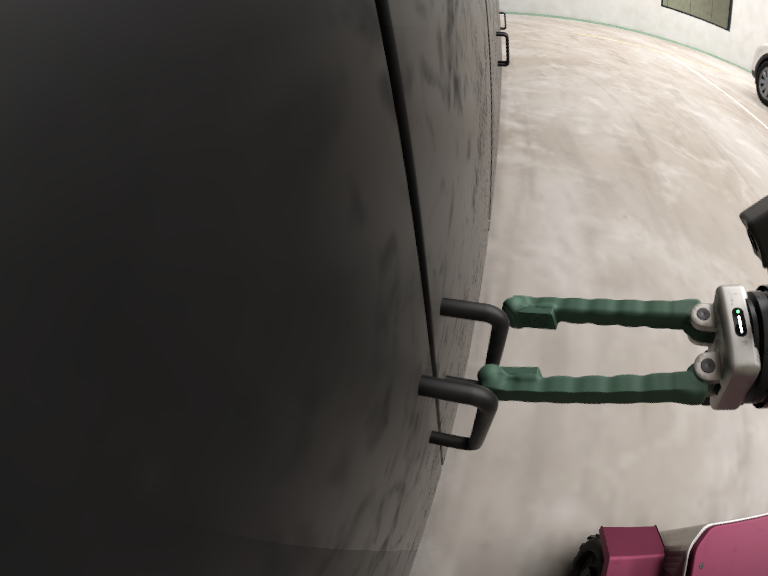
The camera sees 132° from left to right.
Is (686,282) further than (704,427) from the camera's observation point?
Yes

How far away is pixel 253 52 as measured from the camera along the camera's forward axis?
35 millimetres

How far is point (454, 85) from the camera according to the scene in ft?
0.58

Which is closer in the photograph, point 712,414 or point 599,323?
point 599,323

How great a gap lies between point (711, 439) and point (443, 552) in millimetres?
653

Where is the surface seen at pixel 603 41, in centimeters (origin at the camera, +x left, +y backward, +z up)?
(-332.5, -330.2, 373.4)

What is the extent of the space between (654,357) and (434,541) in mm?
647

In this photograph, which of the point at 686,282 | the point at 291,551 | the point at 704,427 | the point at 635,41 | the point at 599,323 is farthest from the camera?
the point at 635,41

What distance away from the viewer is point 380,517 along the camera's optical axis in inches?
5.57

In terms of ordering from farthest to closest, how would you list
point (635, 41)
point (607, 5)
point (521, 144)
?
point (607, 5), point (635, 41), point (521, 144)

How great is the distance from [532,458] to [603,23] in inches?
414.98

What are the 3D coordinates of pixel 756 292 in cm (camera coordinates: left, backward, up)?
(-20.1, -9.9, -0.2)

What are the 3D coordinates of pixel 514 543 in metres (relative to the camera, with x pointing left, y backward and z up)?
(-0.238, -0.453, -0.467)

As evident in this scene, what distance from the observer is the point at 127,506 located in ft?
0.08

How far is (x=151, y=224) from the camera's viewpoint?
2.8 cm

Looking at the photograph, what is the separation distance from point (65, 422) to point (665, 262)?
1.17 m

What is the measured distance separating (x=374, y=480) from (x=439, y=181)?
0.461 ft

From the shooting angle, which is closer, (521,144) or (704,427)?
(704,427)

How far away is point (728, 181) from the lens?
3.155 feet

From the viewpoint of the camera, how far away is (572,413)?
23.21 inches

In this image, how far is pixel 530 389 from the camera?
0.18 metres

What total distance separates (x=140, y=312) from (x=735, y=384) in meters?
0.22

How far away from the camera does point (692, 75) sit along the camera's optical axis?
228.7 centimetres
